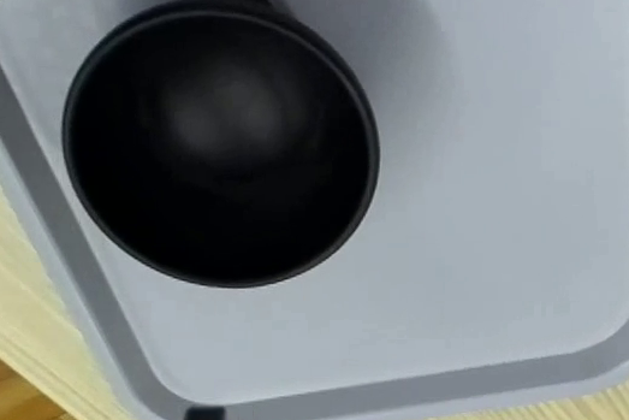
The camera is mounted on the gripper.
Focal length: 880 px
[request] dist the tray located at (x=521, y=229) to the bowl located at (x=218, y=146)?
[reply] 6.0 inches
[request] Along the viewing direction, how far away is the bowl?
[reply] 15.1 inches
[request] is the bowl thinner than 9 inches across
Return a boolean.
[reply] true
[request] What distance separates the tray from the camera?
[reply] 16.8 inches
